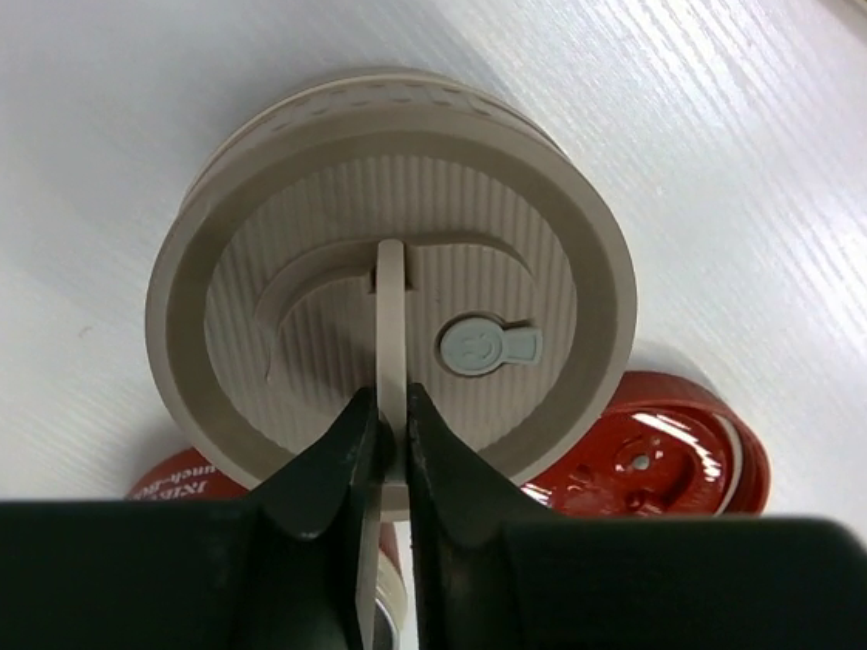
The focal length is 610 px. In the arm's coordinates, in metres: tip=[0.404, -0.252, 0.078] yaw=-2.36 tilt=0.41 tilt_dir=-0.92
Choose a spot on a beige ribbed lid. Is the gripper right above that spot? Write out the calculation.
Beige ribbed lid: pixel (533, 267)
Where the gripper would land: (390, 399)
Error right in the image ≈ 0.034 m
Error up in the image ≈ 0.033 m
Image right, in the arm's axes = (cos(yaw), sin(yaw)) = (cos(-2.36), sin(-2.36)) = (-0.710, -0.704)
Image up, in the arm's axes = (-sin(yaw), cos(yaw)) = (0.704, -0.710)
Move = error right × image right + error up × image up = 0.034 × (-0.710, -0.704) + 0.033 × (0.704, -0.710) = (-0.001, -0.047) m
Goal = tip + move = (0.404, -0.252) + (-0.001, -0.047) = (0.403, -0.299) m
Distance to move = √((-0.001)² + (-0.047)²) = 0.047 m
Lined up (within 0.02 m)? 0.047 ≥ 0.02, so no
